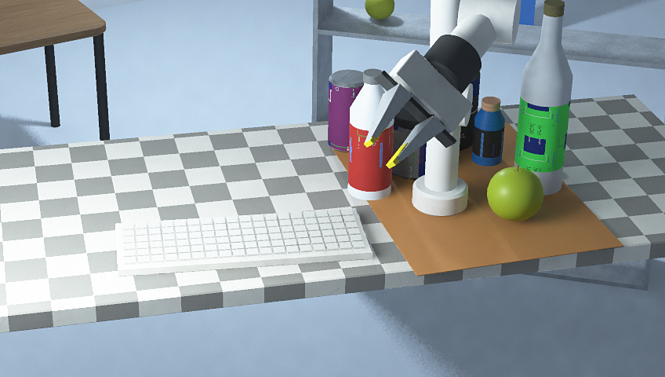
If I drew a straight line from the point at (488, 114) to the keyboard at (240, 242), how long would it be? Answer: 1.6 feet.
distance camera the keyboard at (240, 242) Answer: 6.6 feet.
What's the depth of the bottle at (374, 158) in this frame? Answer: 7.0 feet.
Under 8 feet from the camera, the point at (176, 52)? Answer: No.
Which would the camera see as farther away: the point at (320, 177) or the point at (637, 357)? Answer: The point at (637, 357).
Which is farther from the spot the photo was taken from, the point at (656, 49) or the point at (45, 244)? Answer: The point at (656, 49).
What is the true 3D distance from the point at (656, 49) to the bottle at (374, 158)? Answer: 4.6 feet.
